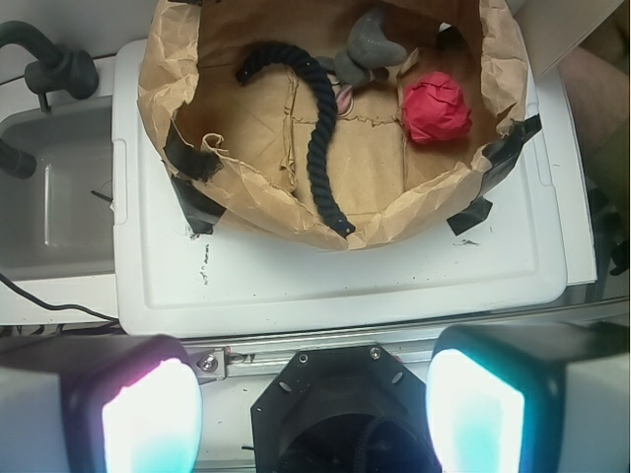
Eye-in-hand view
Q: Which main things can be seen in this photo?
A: A brown paper bag with a dark rope, a crumpled red ball and a grey object in it, a white plastic lid or bin, a grey sink with a faucet, and parts of a gripper.
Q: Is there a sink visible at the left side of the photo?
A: Yes, there is.
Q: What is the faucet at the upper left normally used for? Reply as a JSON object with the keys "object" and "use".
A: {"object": "faucet", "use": "dispensing water"}
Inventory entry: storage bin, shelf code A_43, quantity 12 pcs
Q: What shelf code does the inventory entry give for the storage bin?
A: A_43
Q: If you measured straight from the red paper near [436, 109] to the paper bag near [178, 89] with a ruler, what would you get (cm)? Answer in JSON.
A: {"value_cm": 19.1}
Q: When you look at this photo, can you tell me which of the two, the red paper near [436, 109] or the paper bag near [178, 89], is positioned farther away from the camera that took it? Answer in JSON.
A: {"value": "red paper"}
